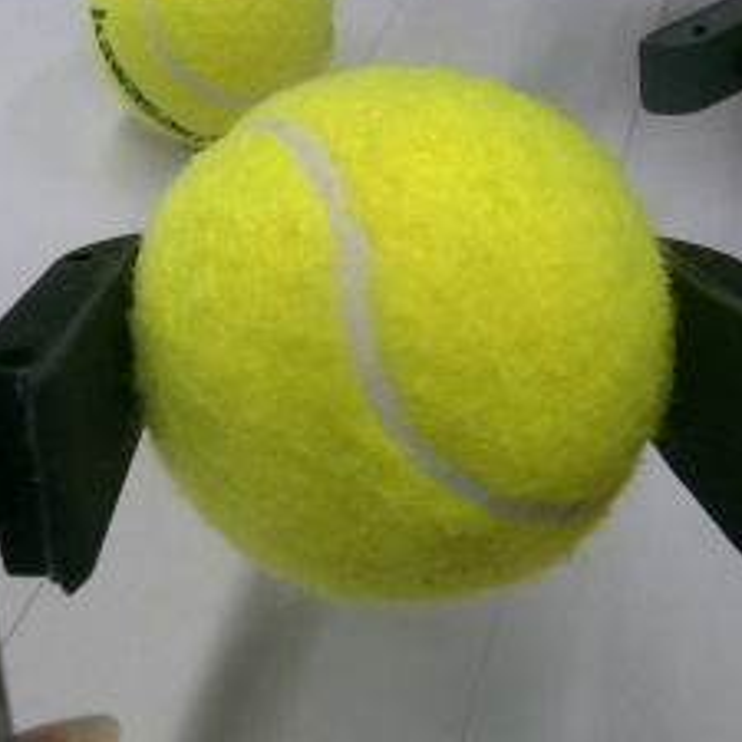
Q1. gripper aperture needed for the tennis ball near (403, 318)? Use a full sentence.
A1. Width-wise, the tennis ball near (403, 318) comes in at 5 centimetres.

